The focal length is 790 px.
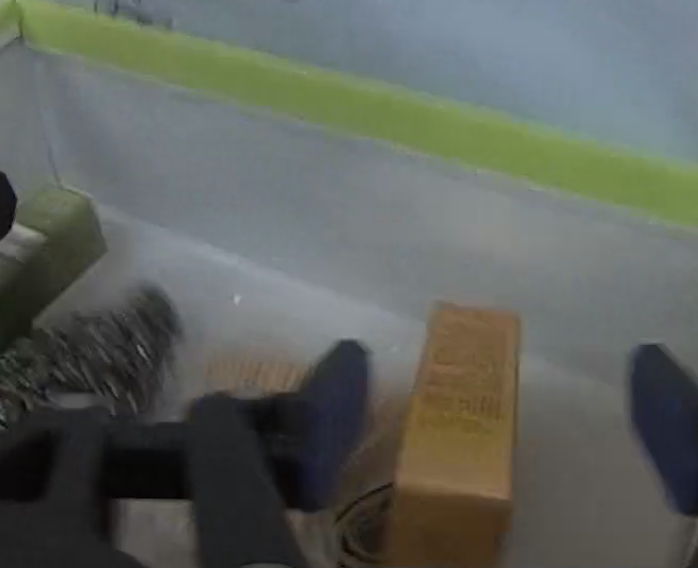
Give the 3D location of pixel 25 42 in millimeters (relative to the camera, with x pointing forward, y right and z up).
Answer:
(275, -126, 86)

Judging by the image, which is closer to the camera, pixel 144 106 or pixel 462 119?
pixel 462 119

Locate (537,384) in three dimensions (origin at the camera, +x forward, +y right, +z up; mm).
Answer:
(245, 58, -33)

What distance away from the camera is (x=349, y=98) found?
8.39 inches

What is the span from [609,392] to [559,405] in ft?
0.054

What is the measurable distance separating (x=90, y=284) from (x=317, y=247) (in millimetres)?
94

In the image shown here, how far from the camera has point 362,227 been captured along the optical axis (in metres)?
0.243

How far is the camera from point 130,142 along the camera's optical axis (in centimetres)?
27.5

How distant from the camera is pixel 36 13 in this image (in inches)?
10.30

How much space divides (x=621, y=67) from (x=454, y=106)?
4.5 centimetres

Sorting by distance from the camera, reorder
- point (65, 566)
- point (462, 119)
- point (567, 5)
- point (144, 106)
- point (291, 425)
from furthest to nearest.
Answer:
point (144, 106), point (462, 119), point (567, 5), point (291, 425), point (65, 566)

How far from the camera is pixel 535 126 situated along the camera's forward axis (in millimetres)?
192

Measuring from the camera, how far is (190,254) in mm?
296

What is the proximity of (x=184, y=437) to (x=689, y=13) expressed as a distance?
142 mm

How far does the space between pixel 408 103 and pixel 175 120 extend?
0.295 feet

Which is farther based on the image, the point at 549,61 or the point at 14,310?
the point at 14,310

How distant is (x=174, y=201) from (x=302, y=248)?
0.055 m

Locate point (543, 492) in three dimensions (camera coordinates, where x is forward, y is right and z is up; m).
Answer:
(0.226, 0.055, -0.063)

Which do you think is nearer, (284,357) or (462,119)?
(462,119)

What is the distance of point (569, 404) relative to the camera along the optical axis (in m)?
0.239

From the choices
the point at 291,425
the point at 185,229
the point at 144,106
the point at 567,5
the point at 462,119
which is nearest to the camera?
the point at 291,425

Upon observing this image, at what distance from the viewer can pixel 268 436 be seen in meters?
0.093

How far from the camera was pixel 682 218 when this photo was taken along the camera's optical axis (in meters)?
0.186
